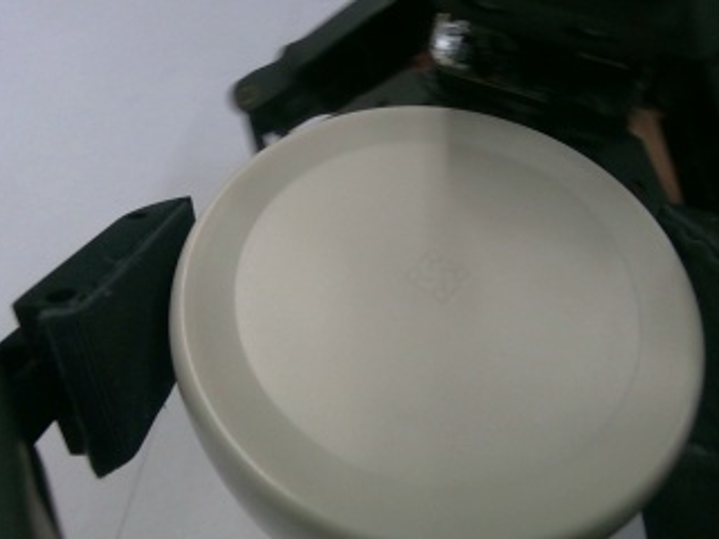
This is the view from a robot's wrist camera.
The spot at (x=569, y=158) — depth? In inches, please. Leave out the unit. 3.4
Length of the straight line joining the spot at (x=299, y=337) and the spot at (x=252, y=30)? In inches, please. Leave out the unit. 14.7
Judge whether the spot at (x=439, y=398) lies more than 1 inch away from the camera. Yep.
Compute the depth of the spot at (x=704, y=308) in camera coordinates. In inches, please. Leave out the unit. 2.9
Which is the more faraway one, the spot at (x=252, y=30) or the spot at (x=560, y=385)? spot at (x=252, y=30)
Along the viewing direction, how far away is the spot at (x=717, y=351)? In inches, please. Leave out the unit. 2.8
